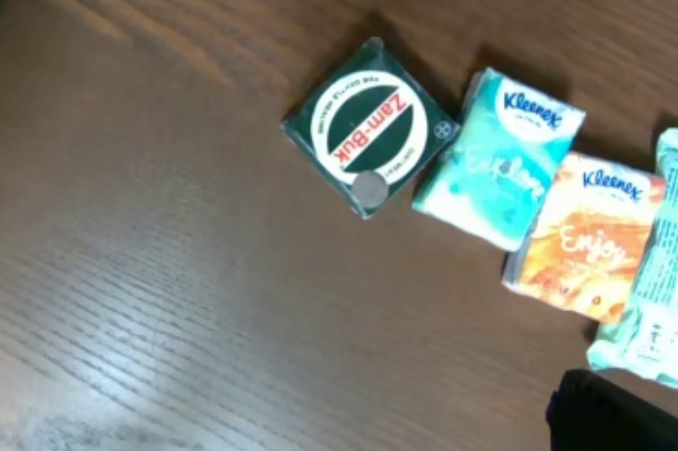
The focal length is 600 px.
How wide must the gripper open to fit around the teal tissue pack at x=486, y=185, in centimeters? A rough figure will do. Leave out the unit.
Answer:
5
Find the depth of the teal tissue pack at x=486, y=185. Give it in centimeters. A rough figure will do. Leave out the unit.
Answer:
28
